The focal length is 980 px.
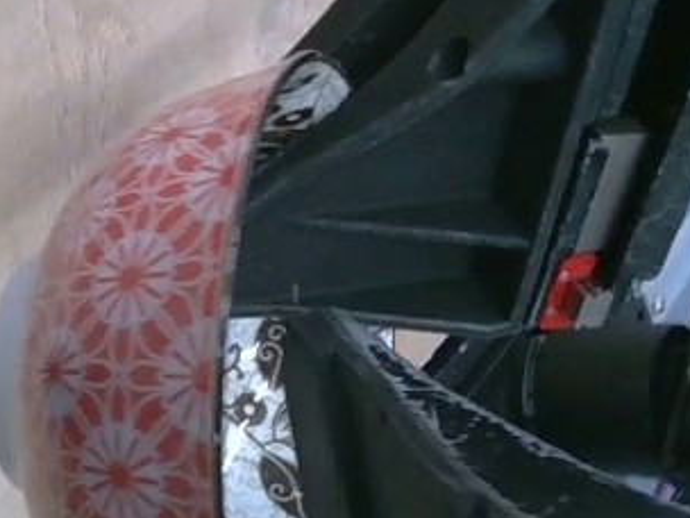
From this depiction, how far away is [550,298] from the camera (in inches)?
8.35

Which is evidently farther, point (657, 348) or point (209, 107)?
point (657, 348)

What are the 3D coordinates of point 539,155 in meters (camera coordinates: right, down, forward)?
(0.035, -0.020, 0.193)

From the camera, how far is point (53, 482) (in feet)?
0.432

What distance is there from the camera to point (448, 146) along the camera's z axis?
195 millimetres

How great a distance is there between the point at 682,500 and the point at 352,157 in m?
0.247

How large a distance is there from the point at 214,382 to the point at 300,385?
1.7 centimetres

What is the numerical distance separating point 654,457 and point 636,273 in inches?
8.47

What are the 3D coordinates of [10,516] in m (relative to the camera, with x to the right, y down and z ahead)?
(-0.094, 0.073, 0.269)

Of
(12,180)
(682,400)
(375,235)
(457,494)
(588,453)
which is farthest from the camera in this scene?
(588,453)

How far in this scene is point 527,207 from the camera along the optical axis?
0.200 metres

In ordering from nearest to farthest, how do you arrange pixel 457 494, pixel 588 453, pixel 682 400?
1. pixel 457 494
2. pixel 682 400
3. pixel 588 453

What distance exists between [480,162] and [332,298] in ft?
0.132

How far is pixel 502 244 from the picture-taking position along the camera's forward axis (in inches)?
8.01

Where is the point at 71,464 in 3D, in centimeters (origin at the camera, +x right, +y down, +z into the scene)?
(-3.6, 2.7, 12.8)

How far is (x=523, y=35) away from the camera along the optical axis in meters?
0.174

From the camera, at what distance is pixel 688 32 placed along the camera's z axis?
18.0 cm

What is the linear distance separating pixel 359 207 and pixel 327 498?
0.289ft

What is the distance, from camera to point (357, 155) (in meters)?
0.188

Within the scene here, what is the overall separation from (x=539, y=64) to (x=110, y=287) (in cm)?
9.2

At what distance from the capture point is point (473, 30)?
177 mm

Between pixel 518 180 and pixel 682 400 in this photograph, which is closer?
pixel 518 180

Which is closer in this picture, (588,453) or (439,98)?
(439,98)
